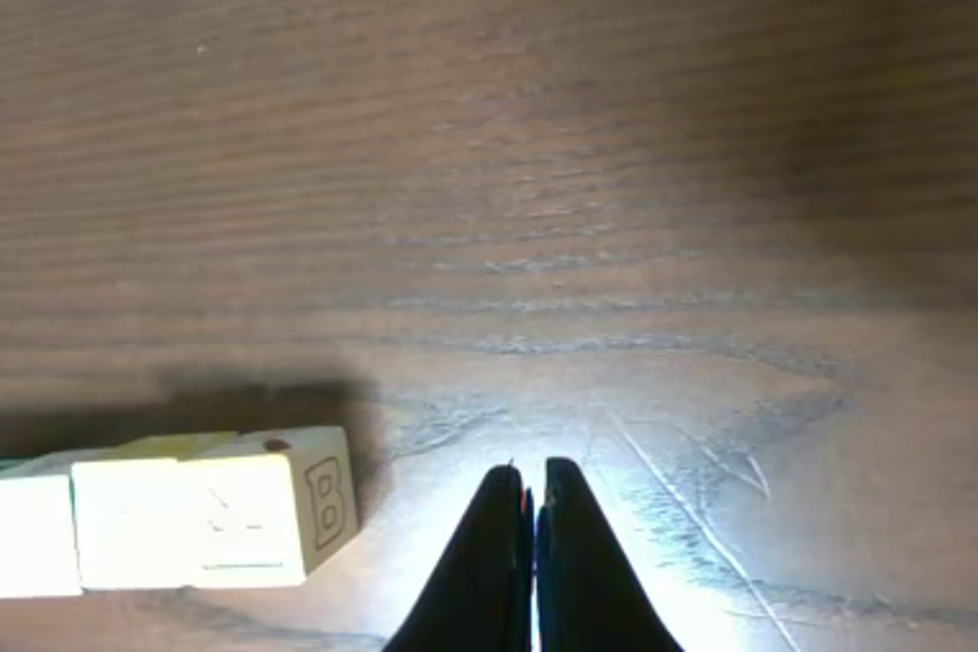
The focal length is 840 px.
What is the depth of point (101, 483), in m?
0.20
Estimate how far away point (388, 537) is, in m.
0.21
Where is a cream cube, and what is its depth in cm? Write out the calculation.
Pixel: (273, 478)
Edge pixels: (198, 515), (354, 501)
Size in the image = sqrt((354 - 198)^2 + (515 - 501)^2) = 157 px
Actual size: about 3.7 cm
Depth = focal length * actual size / size in the image = 840 * 3.7 / 157 = 19.8 cm
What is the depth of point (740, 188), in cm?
19.2
